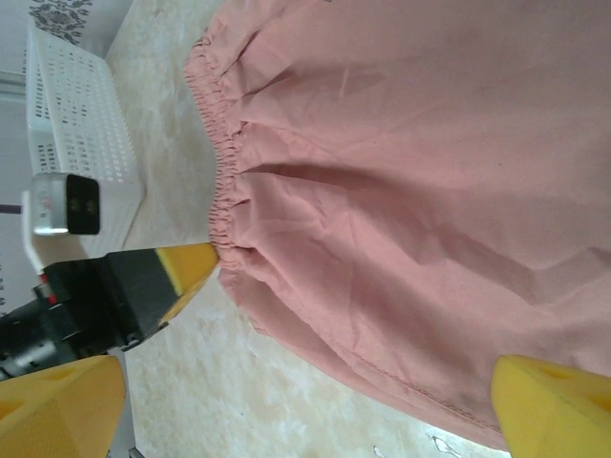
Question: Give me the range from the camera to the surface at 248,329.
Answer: Estimated at 0.350 meters.

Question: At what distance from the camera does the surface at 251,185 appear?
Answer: It's roughly 0.241 meters from the lens.

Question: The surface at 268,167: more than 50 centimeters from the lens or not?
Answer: no

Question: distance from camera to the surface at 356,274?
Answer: 0.200 meters.

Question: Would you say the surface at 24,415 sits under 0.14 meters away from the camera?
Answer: yes

